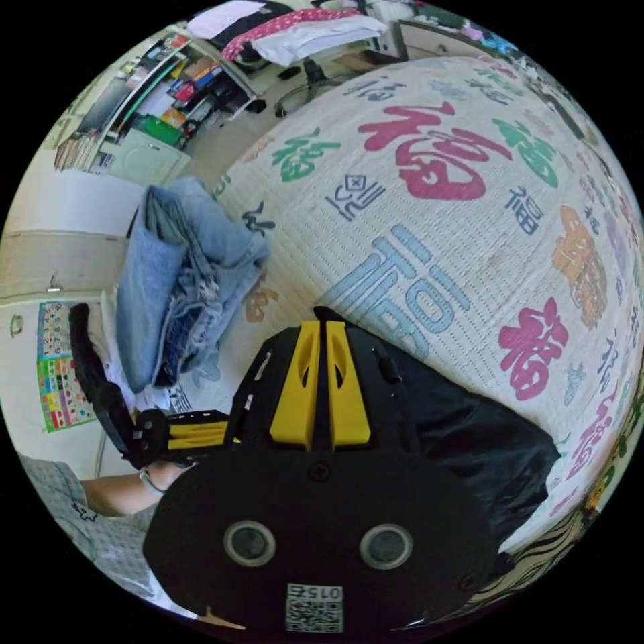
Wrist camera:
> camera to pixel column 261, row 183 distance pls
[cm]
I'd say 24.6cm.
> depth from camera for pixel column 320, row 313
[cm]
23.1cm.
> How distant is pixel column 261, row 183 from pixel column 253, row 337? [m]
Just about 0.255m.
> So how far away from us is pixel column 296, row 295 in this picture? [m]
Pixel column 296, row 295 sits about 0.244m away.
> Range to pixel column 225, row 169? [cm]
I'd estimate 27.4cm.
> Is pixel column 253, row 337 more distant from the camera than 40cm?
no
